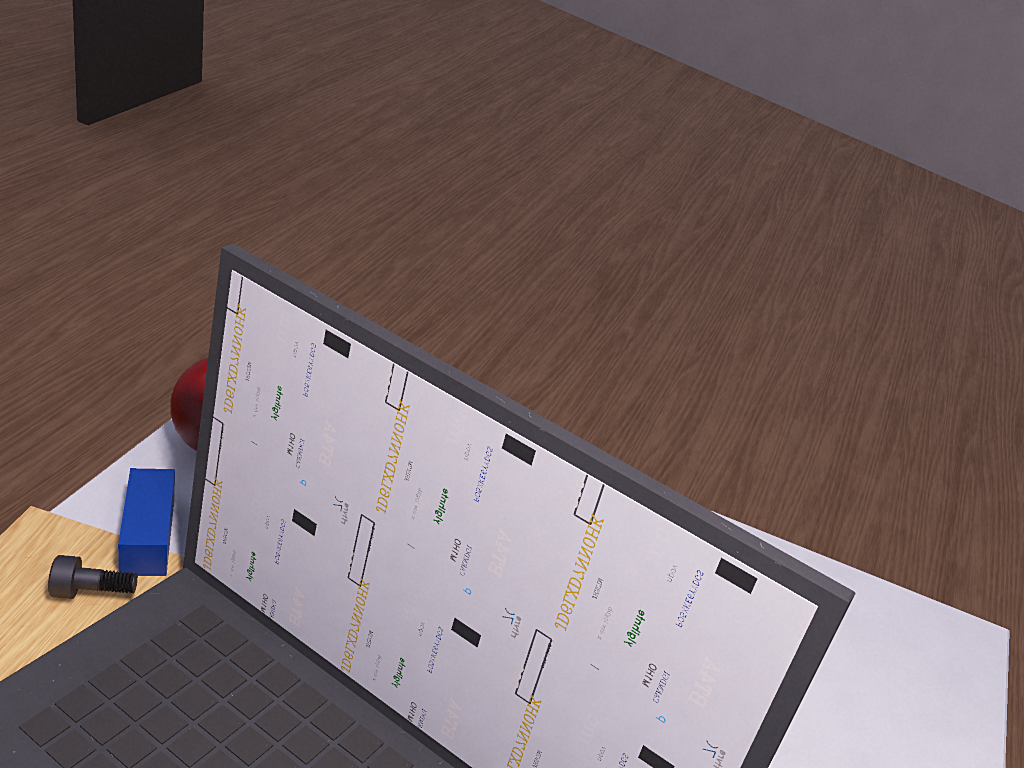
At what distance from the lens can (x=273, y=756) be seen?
0.528 meters

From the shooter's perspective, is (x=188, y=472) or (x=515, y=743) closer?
(x=515, y=743)

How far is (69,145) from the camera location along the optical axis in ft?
8.043

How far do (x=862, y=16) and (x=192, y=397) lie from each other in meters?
3.173

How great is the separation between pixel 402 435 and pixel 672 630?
14.6 centimetres

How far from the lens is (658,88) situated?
3557 mm

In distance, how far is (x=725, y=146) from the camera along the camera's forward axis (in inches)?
126.69

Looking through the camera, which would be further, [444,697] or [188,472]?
[188,472]

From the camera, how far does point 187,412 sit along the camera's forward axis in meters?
0.683

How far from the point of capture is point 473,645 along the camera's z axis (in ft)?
1.674

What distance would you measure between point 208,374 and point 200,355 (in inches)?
54.05

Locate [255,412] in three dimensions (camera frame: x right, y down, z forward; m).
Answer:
(-0.127, 0.014, 0.548)

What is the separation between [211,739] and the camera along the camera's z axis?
1.743 ft

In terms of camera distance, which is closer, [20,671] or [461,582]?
[461,582]

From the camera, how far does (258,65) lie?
10.091ft

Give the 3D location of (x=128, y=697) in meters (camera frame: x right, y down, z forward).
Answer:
(-0.188, 0.153, 0.541)

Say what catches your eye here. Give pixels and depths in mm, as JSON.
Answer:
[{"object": "bolt", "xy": [80, 577], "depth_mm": 595}]

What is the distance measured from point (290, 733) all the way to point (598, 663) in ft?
0.558
